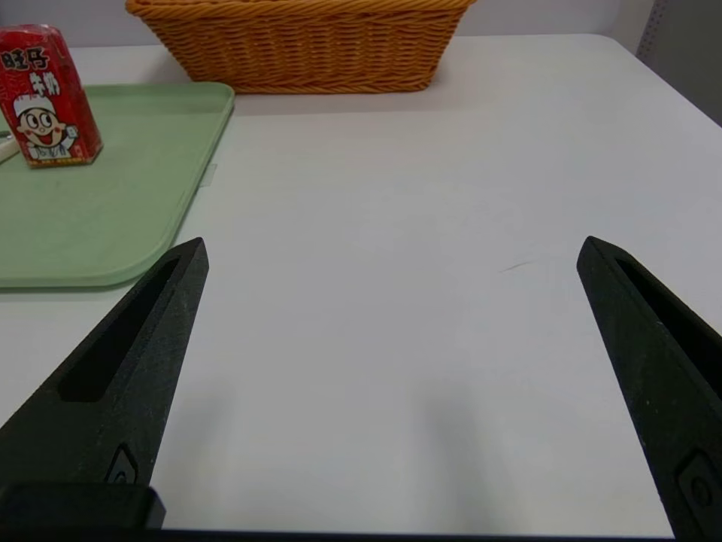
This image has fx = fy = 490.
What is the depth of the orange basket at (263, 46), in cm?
42.3
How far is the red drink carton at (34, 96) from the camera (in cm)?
34.1
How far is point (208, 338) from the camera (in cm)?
24.2
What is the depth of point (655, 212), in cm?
30.6
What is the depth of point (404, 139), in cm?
38.7
